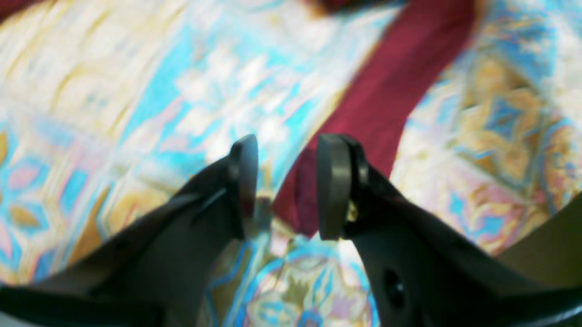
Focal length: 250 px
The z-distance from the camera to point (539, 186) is 0.175 metres.
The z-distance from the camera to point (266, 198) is 0.139 metres.
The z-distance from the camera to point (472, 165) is 0.167 metres.
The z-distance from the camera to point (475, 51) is 0.173 metres.
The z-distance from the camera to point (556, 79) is 0.183 metres.
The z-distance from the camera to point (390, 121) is 0.159 metres.
